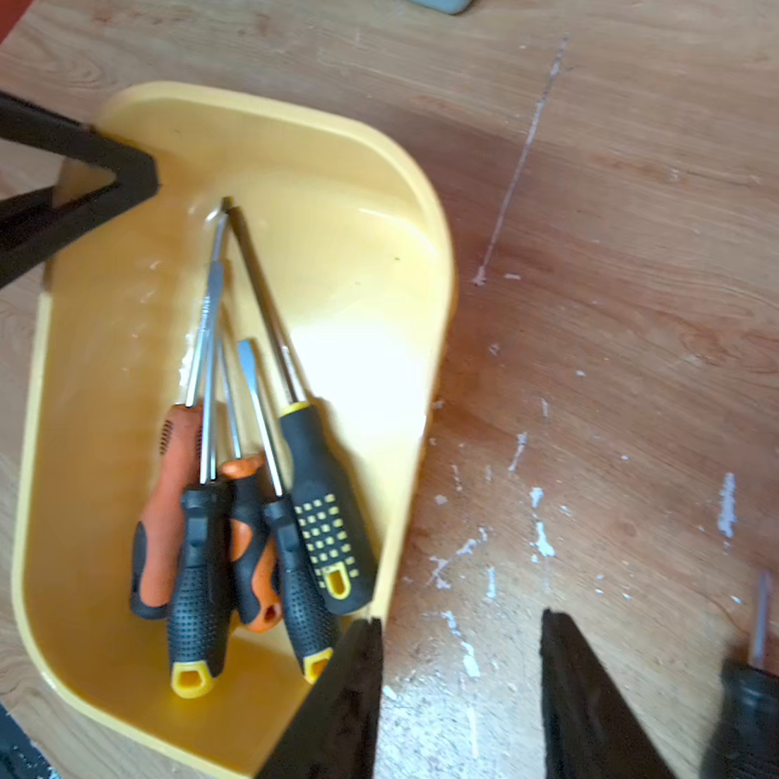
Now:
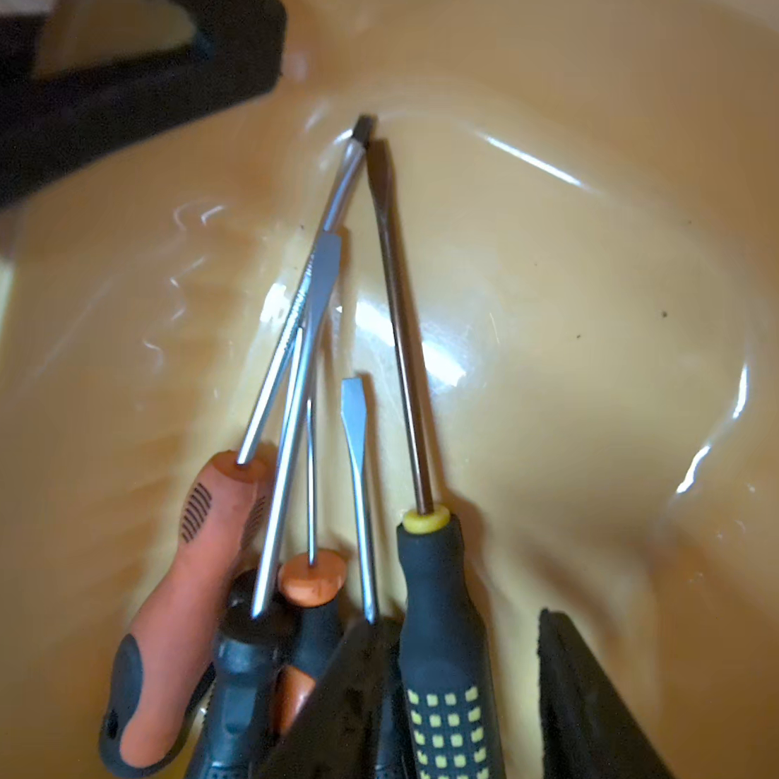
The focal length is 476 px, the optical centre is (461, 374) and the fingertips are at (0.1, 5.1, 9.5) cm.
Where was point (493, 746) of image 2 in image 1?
[355, 535]
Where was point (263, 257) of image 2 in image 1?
[183, 286]
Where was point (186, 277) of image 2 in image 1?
[147, 301]
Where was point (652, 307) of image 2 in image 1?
[390, 256]
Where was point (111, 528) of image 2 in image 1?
[121, 458]
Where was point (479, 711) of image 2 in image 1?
[337, 509]
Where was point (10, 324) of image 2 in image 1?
[54, 330]
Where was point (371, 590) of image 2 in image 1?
[277, 473]
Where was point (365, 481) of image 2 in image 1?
[260, 397]
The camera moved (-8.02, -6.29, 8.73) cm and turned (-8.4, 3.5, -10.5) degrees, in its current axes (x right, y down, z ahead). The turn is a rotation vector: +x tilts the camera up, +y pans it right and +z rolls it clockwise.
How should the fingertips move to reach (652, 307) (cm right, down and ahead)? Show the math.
Match in image 1: (390, 256)
Lens distortion: small
With the camera's turn undone = (390, 256) rotated by (8.4, -3.5, 10.5) degrees = (386, 163)
Disparity in x = 386 - 652 = -266 px
Pixels from centre = 386 - 461 = -75 px
Depth = (focal length * move right - pixels from centre * move ahead) / disparity = (476 * (-8.02) - (-75) * 8.73) / (-266) = (-3817.52 - (-654.75)) / (-266) = -3162.77 / (-266) = 11.9 cm
Right of the camera = (x - centre x) * depth / focal length = (652 - 461) * 11.9 / 476 = 4.8 cm
Down from the camera = (y - centre y) * depth / focal length = (307 - 374) * 11.9 / 476 = -1.7 cm
From the fingertips = (right, down, depth) - fingertips = (4.8, -1.7, 11.9) - (0.1, 5.1, 9.5) = (4.7, -6.8, 2.4) cm
Between the fingers? no
